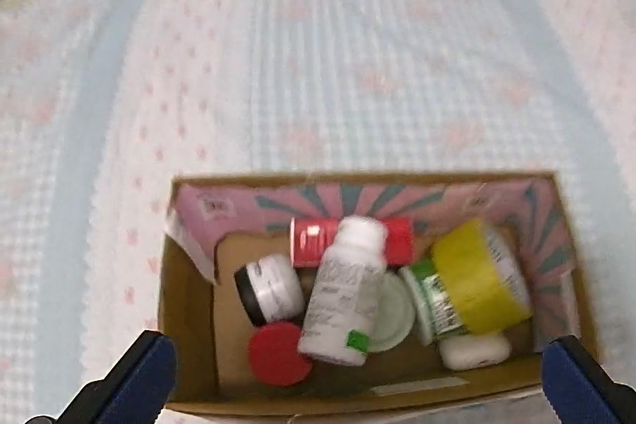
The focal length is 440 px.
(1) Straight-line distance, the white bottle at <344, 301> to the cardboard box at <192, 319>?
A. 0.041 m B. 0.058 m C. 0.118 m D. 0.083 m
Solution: C
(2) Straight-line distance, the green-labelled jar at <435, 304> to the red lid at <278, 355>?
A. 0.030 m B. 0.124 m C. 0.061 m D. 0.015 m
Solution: B
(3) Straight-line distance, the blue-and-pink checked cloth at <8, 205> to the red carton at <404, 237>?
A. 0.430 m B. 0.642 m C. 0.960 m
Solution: A
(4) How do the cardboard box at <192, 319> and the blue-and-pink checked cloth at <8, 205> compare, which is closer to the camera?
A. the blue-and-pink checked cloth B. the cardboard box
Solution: B
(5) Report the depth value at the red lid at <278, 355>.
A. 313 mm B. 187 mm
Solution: A
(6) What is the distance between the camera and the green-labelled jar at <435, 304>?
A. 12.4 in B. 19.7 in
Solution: A
